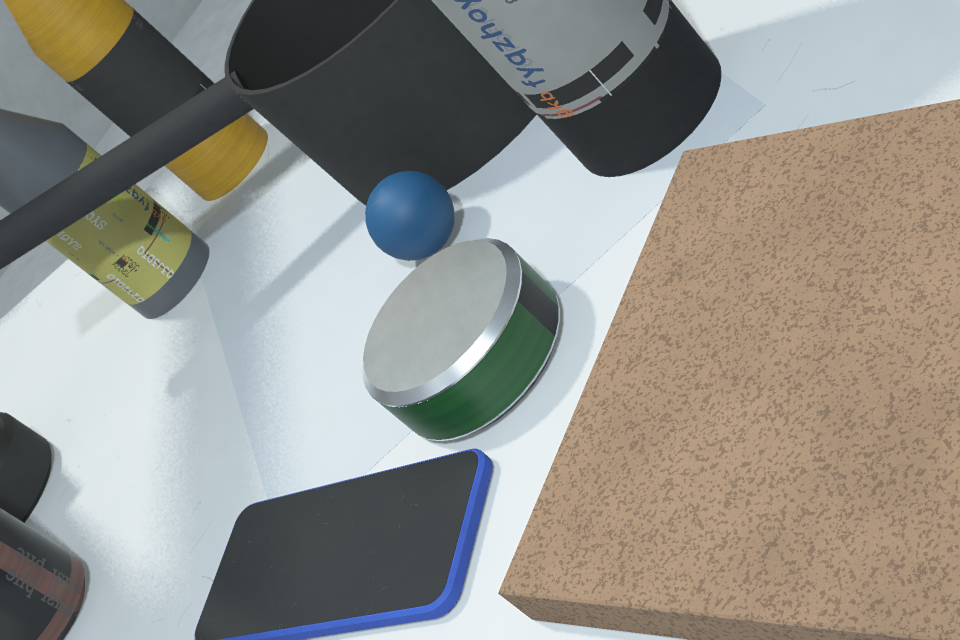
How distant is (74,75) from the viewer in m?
0.845

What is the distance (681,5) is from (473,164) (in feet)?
0.415

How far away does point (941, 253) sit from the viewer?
44.9 centimetres

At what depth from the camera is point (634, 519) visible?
466mm

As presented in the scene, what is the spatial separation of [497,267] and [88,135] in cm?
331.9

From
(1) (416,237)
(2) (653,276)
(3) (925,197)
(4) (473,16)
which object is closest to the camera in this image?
(3) (925,197)

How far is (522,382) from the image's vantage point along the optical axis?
0.572 metres

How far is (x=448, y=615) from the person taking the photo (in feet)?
1.738

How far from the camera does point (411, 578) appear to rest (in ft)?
1.782

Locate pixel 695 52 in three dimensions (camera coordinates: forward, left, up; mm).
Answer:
(611, -92, 114)

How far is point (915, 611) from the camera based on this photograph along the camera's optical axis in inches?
14.90

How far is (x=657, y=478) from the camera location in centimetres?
47.1

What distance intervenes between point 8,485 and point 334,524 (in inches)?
11.19

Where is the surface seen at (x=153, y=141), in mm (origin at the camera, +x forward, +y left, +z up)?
(743, 169, 93)

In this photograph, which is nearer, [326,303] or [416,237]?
[416,237]

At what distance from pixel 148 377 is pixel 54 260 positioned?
8.937 ft
